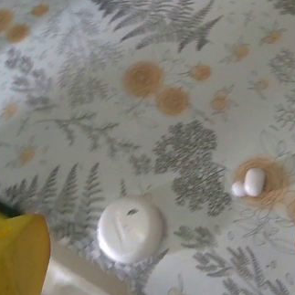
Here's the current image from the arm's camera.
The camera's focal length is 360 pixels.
Prompt: In tool terms, how much left/right and up/down until the tool tip points at the closed white case at pixel 131,230, in cm?
Response: left: 2.7, down: 12.9

Prompt: Exercise: find the lateral displacement from the fingertips to the loose earbud at pixel 250,182. Give it in cm.
Response: right: 6.2

Prompt: How much does the wrist need to advance for the fingertips to be even with the closed white case at pixel 131,230, in cm? Digits only.
Response: 12.5

